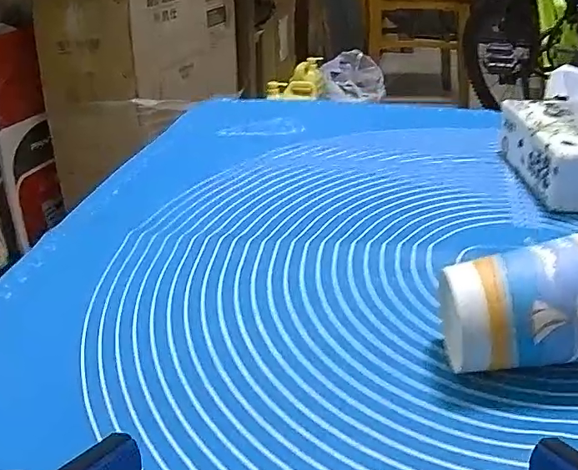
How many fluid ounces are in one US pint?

There are 16 US fluid ounces in one US pint.

Depth to pixel x=186, y=375, please.

27.6 centimeters.

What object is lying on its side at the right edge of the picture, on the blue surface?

Cup

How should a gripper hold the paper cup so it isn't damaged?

Gently, without crushing its sides

I'd like the distance from the camera to the tissue box at x=575, y=160.

38.4 centimeters.

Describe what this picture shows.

A paper cup lies on its side on a blue surface with white curved lines, near a patterned tissue box, with cardboard boxes and a wheel in the background.

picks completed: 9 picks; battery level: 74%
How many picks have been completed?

9 picks

Judging from the image, how far is the tissue box at x=575, y=160 from pixel x=550, y=389?

19.3 centimeters.

